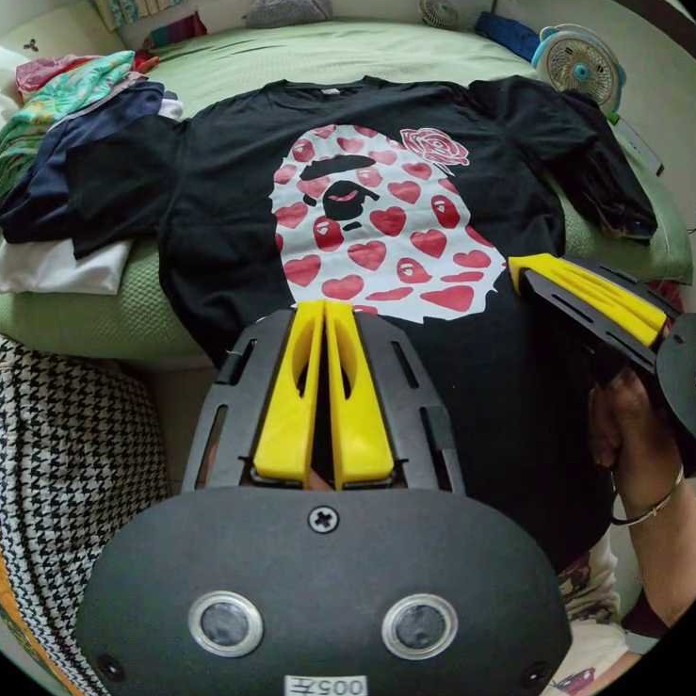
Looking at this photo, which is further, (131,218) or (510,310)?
(131,218)

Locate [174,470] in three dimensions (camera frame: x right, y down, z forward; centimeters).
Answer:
(-47.6, 35.9, 60.5)

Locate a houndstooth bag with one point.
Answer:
(52, 445)

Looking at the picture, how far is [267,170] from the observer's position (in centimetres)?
28.3

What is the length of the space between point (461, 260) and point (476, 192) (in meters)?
0.12

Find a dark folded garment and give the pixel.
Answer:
(612, 186)

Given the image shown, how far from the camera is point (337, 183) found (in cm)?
27.9

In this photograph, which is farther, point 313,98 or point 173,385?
point 173,385

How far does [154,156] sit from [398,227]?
0.35 metres

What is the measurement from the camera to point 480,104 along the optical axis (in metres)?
0.31

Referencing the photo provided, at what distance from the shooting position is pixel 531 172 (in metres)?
0.28

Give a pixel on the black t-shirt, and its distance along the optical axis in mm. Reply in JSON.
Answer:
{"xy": [232, 201], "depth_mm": 270}

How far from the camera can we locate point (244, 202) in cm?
27.2

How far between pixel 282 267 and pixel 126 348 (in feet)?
0.80

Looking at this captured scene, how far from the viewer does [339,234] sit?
0.27m

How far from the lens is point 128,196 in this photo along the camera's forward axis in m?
0.23

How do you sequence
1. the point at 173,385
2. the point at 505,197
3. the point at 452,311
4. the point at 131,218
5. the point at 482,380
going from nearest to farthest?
the point at 482,380, the point at 452,311, the point at 131,218, the point at 505,197, the point at 173,385

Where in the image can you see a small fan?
[579, 62]

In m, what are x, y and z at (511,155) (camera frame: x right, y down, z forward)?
(0.259, -0.282, 0.291)

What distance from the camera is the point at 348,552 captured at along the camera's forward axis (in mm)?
49

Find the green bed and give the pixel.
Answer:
(344,49)

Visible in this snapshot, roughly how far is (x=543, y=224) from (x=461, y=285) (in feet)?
0.67
